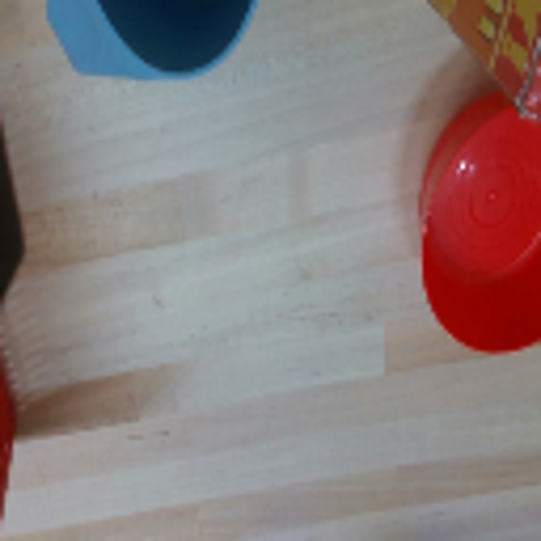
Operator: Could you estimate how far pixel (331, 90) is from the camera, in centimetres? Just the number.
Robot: 32.0
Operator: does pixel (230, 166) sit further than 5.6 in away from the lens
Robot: yes
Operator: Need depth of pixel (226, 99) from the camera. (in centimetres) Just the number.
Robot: 31.9
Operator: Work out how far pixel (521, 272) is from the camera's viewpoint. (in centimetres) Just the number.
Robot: 36.8
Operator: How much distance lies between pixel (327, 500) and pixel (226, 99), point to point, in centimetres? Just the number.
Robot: 26.7
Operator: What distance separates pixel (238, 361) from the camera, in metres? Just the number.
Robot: 0.389
